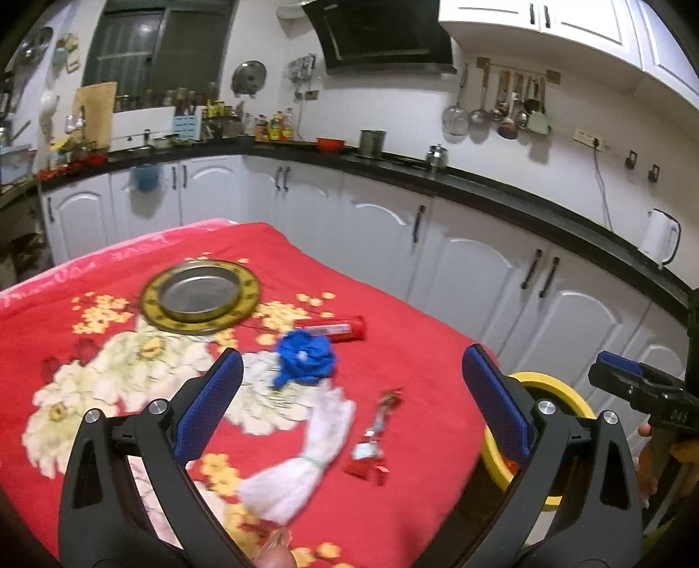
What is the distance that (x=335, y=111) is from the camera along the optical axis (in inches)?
61.90

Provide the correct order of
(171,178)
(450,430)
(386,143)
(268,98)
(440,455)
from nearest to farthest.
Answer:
(440,455), (450,430), (171,178), (386,143), (268,98)

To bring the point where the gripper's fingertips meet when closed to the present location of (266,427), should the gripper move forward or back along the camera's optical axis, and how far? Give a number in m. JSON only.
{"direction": "forward", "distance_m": 0.088}

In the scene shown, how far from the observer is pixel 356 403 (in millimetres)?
267

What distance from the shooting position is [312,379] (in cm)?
27.4

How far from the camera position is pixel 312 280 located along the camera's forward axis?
0.46 m

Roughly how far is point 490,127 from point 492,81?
258mm

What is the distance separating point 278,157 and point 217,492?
1370 mm

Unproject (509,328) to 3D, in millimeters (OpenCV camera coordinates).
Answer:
(510, 161, 741)

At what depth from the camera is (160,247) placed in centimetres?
50.6

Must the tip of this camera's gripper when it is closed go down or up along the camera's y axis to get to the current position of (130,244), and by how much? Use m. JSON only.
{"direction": "up", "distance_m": 0.119}

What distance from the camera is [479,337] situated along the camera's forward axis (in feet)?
2.69

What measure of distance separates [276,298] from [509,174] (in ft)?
3.96

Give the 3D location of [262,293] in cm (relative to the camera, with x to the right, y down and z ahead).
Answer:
(-13.5, 2.4, 40.3)

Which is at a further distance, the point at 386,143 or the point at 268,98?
the point at 268,98

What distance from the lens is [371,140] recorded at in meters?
1.22

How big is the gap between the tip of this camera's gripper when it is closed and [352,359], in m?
0.21

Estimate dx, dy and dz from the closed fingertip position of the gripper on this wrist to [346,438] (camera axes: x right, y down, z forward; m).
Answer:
(-0.002, 0.119, 0.095)

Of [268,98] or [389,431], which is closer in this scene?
[389,431]

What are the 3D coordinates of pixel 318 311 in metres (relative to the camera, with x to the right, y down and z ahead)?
(-0.045, 0.048, 0.389)

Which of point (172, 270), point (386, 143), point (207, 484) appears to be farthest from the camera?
point (386, 143)

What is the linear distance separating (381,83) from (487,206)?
1.17 m

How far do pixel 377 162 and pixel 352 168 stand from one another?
0.371 ft

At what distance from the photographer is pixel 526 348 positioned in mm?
709

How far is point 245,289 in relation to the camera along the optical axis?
0.40 metres

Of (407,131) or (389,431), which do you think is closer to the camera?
(389,431)

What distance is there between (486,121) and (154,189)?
5.626 ft
